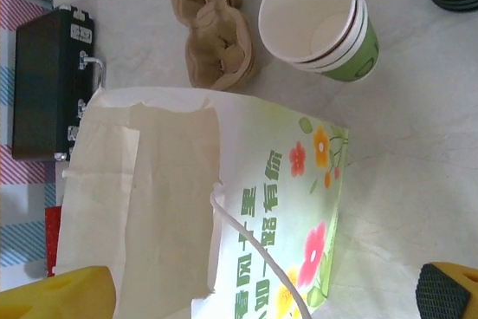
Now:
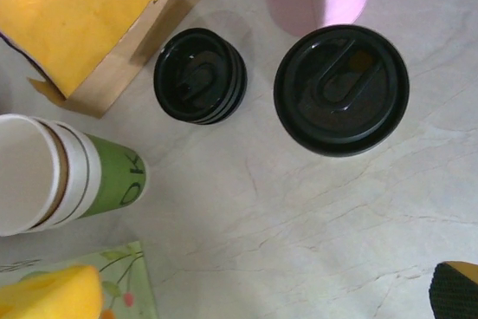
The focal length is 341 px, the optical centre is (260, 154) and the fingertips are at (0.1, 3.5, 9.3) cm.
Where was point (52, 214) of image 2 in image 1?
[324, 56]
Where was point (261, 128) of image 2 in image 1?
out of view
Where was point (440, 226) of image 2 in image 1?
out of view
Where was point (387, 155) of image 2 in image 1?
out of view
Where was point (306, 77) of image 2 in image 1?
out of view
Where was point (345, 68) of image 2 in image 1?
out of view
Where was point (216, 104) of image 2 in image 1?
out of view
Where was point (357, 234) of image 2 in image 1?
out of view
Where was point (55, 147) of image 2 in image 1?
out of view
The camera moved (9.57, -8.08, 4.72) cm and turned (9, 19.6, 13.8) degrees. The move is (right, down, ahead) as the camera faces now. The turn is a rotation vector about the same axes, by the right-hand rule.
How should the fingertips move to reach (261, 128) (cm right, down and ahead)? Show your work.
In image 1: out of view, so can't triangulate
Depth by eye ≈ 35.1 cm
Right of the camera = (x − centre x) × depth ÷ focal length = (261 − 260) × 35.1 ÷ 341 = 0.1 cm
Down from the camera = (y − centre y) × depth ÷ focal length = (128 − 154) × 35.1 ÷ 341 = -2.7 cm
From the fingertips = (right, down, depth) − fingertips = (0.1, -2.7, 35.1) − (0.1, 3.5, 9.3) = (0.0, -6.2, 25.8) cm
Would the fingertips close on that exact spot? no
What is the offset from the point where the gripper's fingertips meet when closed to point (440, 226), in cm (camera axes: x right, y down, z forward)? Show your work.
In image 1: out of view, so can't triangulate
Depth by eye ≈ 30.6 cm
Right of the camera = (x − centre x) × depth ÷ focal length = (440 − 260) × 30.6 ÷ 341 = 16.2 cm
Down from the camera = (y − centre y) × depth ÷ focal length = (226 − 154) × 30.6 ÷ 341 = 6.5 cm
From the fingertips = (right, down, depth) − fingertips = (16.2, 6.5, 30.6) − (0.1, 3.5, 9.3) = (16.1, 3.0, 21.3) cm
Would the fingertips close on that exact spot? no
